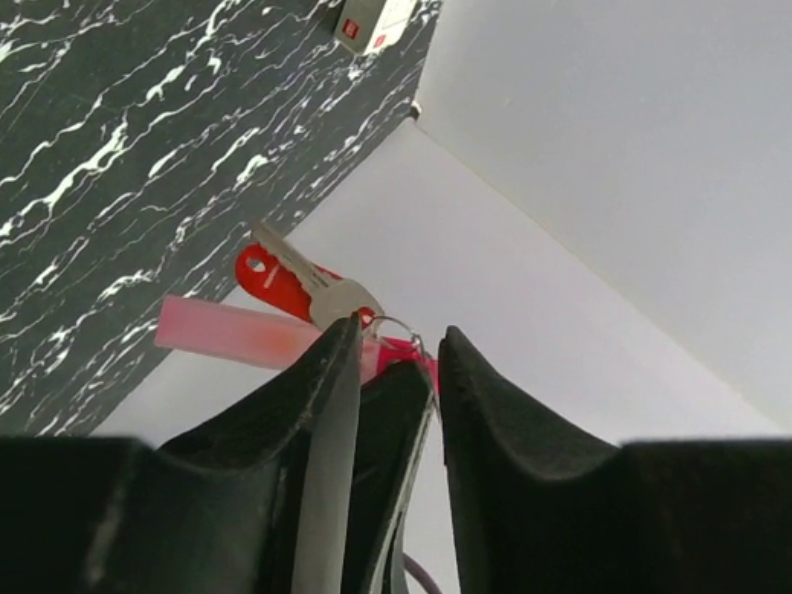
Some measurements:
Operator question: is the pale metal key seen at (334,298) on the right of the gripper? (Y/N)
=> N
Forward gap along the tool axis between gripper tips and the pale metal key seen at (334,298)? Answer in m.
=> 0.034 m
